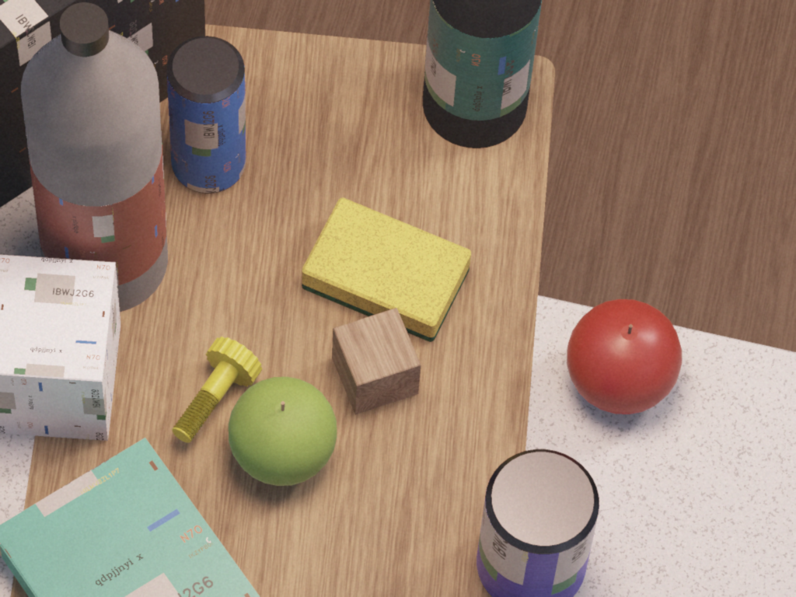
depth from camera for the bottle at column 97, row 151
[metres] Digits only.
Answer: 2.15
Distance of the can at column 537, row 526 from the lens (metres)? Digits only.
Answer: 2.17
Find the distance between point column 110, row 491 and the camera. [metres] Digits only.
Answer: 2.26
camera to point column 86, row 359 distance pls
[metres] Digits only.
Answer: 2.23
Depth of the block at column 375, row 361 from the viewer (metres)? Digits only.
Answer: 2.29
